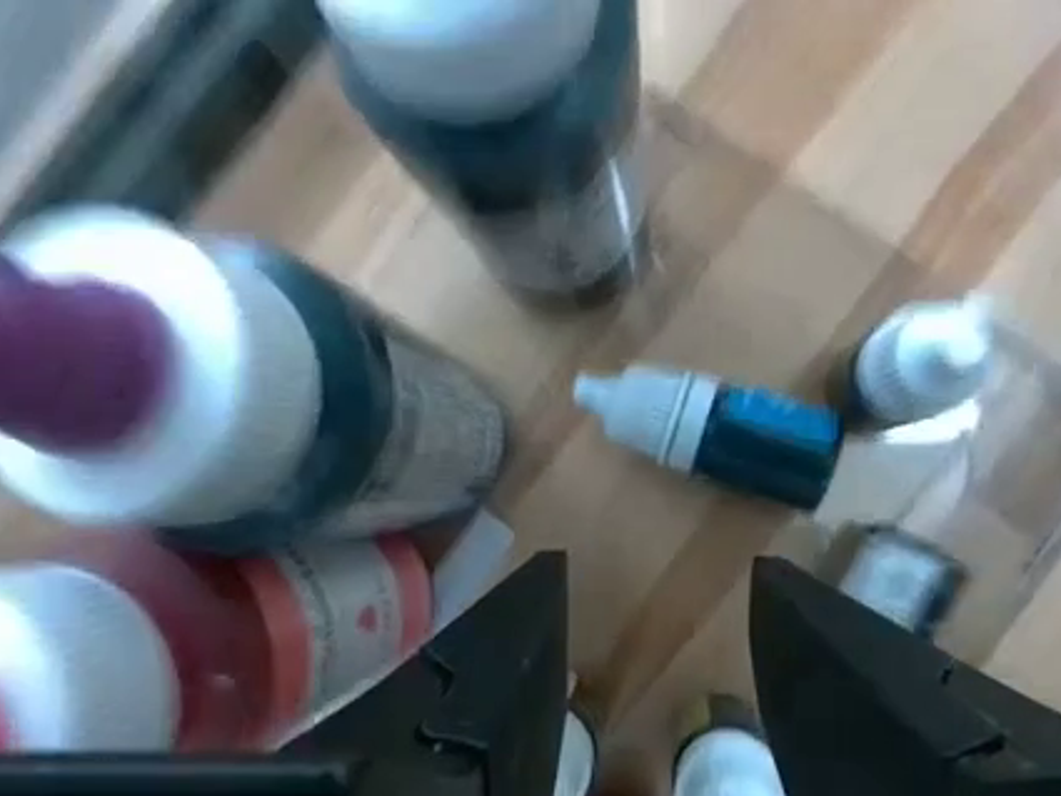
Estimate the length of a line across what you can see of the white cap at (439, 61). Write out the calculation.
True size: about 2.2 cm
Endpoints: (353, 61), (580, 61)
Size in the image = 580 - 353 = 227 px
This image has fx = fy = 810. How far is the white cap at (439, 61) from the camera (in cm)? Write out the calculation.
Depth = focal length * true size / size in the image = 810 * 2.2 / 227 = 7.9 cm
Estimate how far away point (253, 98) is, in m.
0.171
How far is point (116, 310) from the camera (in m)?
0.064
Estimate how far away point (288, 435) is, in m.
0.078
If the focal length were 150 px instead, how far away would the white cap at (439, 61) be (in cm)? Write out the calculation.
Depth = focal length * true size / size in the image = 150 * 2.2 / 227 = 1.5 cm
